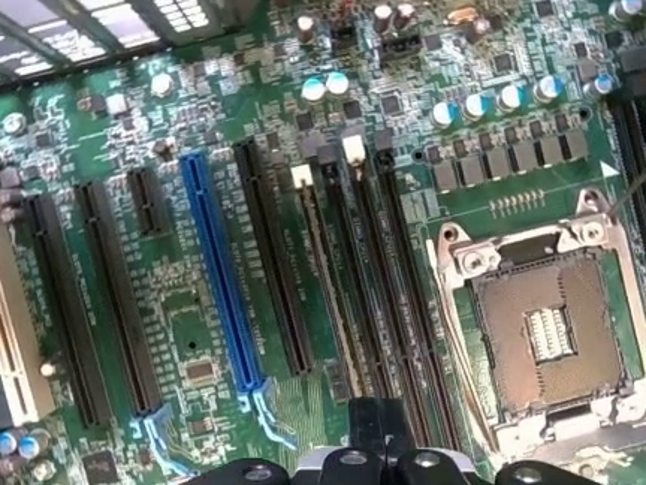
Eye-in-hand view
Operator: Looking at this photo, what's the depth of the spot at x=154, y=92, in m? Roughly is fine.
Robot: Looks like 0.23 meters.
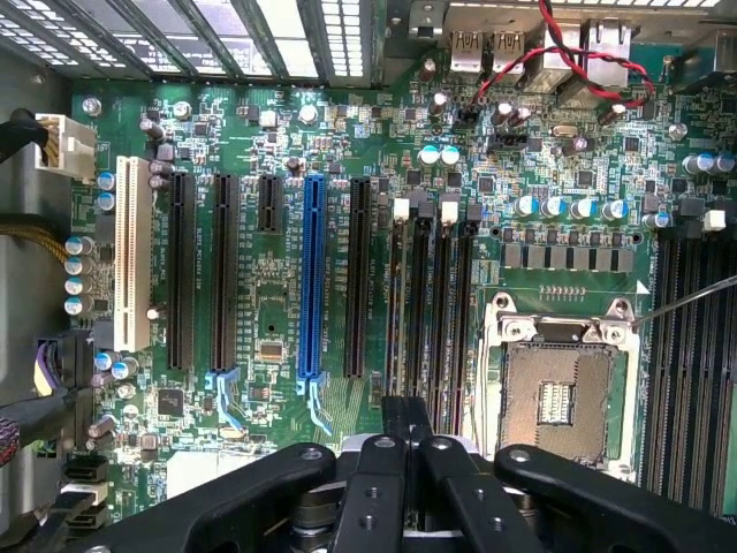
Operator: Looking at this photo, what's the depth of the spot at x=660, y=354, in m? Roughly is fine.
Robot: Looks like 0.21 meters.
